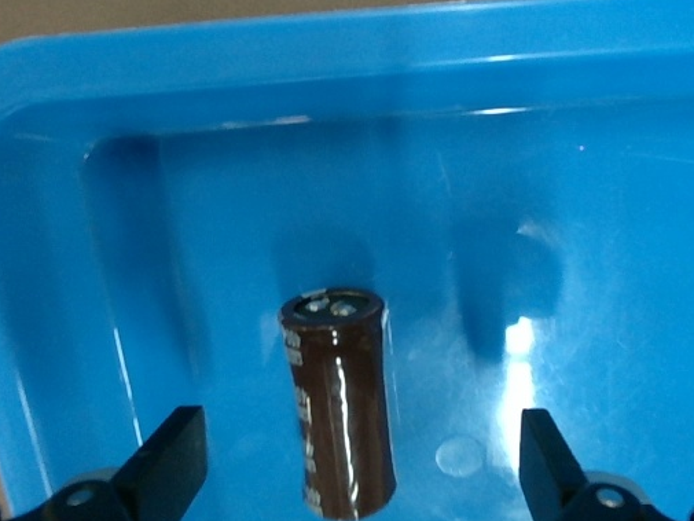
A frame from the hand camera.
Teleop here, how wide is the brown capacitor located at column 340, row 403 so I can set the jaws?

24 mm.

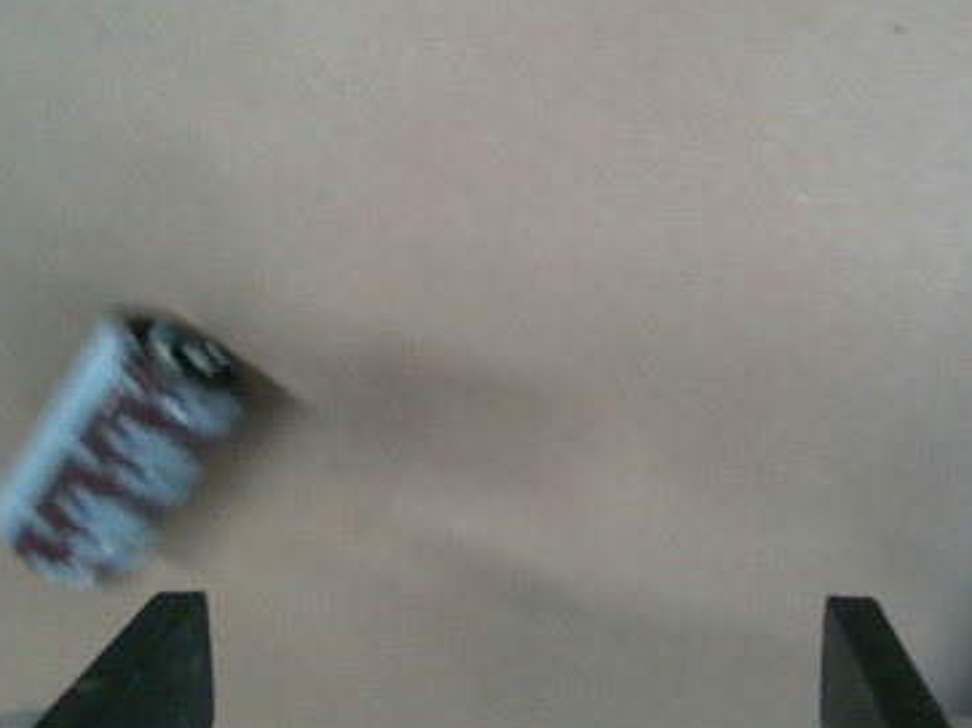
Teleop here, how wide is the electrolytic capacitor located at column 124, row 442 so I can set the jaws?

30 mm.

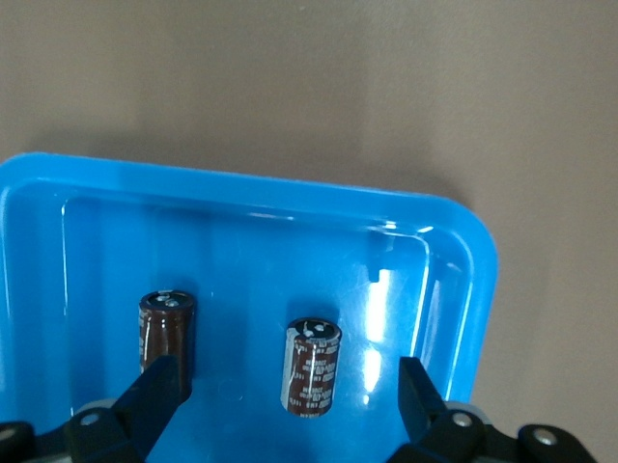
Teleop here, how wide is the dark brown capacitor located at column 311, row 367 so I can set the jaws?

28 mm.

